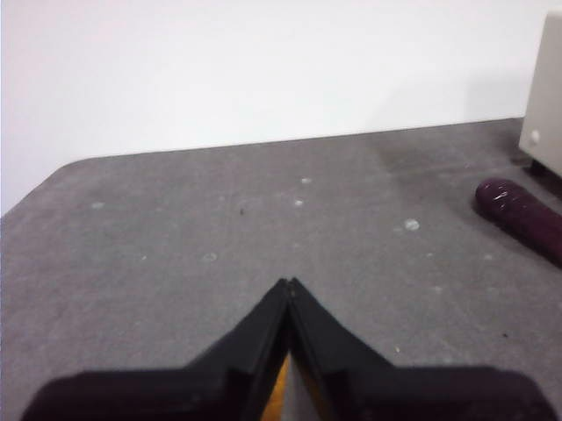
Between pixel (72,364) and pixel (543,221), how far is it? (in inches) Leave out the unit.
17.4

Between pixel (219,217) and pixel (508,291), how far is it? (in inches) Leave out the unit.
13.1

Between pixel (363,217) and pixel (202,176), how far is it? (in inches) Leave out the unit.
11.1

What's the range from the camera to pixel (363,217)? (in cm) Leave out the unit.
48.5

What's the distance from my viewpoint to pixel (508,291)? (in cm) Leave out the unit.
35.2

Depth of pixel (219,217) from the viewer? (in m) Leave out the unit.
0.517

